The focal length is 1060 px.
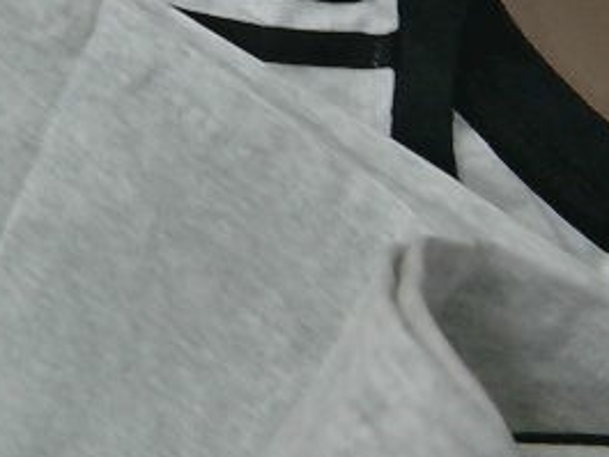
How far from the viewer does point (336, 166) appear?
0.32m

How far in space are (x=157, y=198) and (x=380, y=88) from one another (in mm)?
76

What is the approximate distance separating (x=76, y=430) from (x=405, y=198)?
4.96 inches

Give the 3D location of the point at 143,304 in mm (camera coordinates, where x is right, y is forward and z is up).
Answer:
(-50, 332, -24)

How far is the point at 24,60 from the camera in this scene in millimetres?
333

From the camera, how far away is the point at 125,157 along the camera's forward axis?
330 mm

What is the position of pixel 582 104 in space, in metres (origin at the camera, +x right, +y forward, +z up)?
(0.080, 0.315, 0.036)

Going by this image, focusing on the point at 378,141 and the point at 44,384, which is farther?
the point at 44,384

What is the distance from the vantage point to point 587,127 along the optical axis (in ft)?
1.03

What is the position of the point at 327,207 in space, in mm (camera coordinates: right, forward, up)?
(7, 321, 6)

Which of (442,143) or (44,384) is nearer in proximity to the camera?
(442,143)

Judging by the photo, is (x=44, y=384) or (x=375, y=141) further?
(x=44, y=384)

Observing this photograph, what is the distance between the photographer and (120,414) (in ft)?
1.10

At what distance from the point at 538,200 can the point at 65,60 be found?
0.15 m

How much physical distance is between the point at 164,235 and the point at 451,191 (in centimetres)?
8.8

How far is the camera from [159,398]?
13.12 inches

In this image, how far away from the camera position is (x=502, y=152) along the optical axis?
0.32 meters

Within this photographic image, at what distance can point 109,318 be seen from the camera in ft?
1.10

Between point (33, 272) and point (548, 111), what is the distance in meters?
0.17

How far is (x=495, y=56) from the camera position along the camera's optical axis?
318mm

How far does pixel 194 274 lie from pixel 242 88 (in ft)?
0.19
